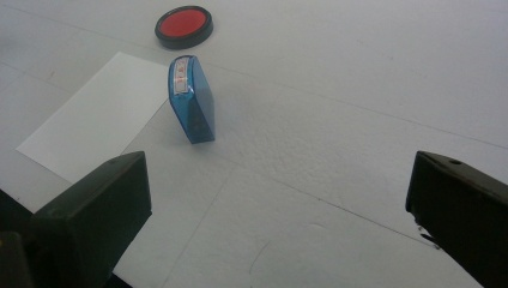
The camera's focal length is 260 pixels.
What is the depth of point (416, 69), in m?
0.23
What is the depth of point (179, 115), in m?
0.19
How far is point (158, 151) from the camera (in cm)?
22.5
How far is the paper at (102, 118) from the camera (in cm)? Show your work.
Actual span ≈ 14.7 cm
Opposite edges: (49, 169), (160, 64)
Apparent span = sqrt((160 - 49)^2 + (169 - 64)^2) = 153 px
Distance = focal length * actual span / apparent span = 260 * 14.7 / 153 = 25.0 cm
